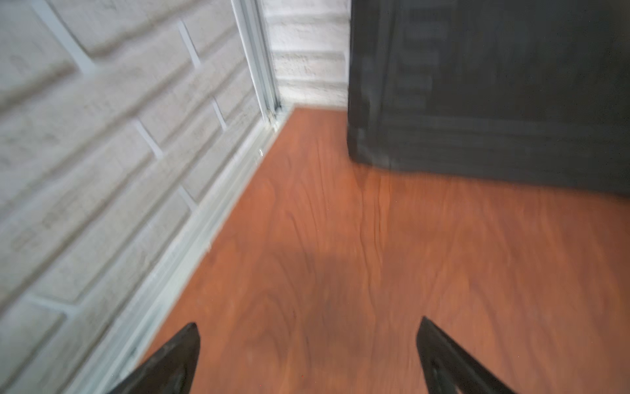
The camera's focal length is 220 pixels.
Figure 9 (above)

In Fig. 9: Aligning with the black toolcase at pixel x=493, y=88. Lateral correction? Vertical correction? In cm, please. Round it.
right 15, then up 8

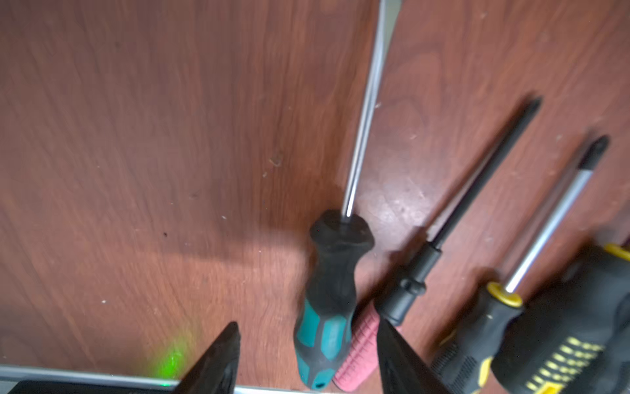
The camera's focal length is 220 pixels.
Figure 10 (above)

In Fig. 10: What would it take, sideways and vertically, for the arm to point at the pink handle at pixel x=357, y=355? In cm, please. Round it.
right 3, then down 4

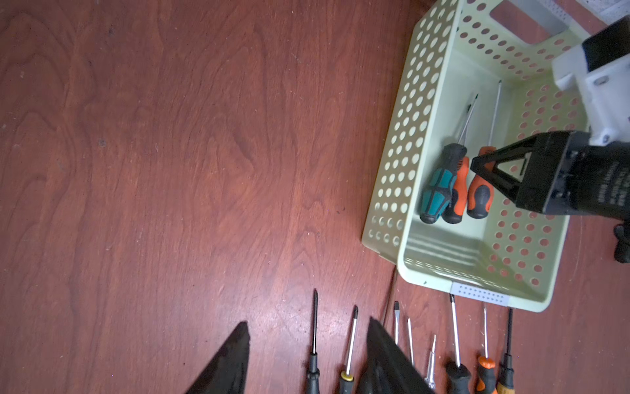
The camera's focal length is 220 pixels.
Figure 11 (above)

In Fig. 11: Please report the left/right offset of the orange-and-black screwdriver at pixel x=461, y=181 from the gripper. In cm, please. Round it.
right 19

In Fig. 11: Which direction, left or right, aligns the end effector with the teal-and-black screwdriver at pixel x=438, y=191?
right

